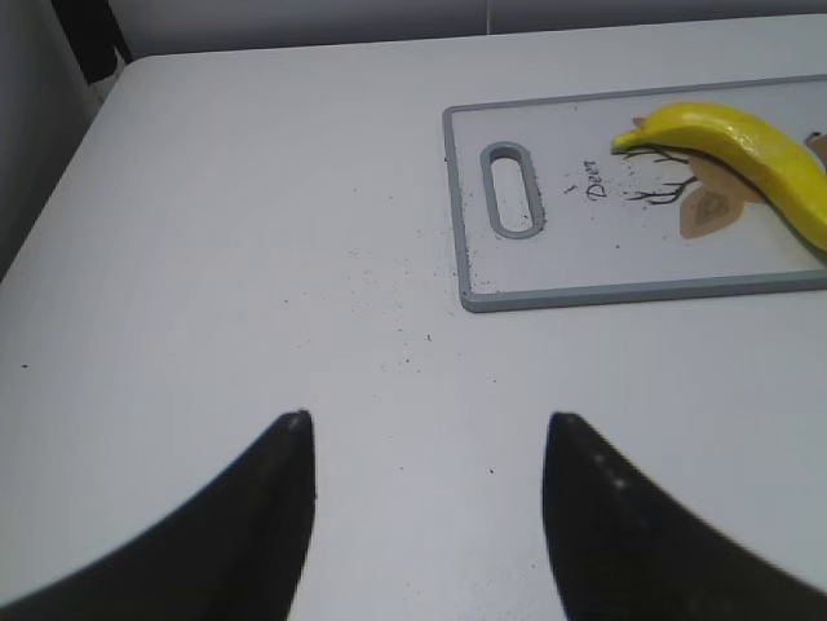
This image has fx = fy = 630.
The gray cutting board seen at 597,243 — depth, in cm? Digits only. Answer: 44.4
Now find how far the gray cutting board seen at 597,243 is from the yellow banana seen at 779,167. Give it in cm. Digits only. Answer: 13.5
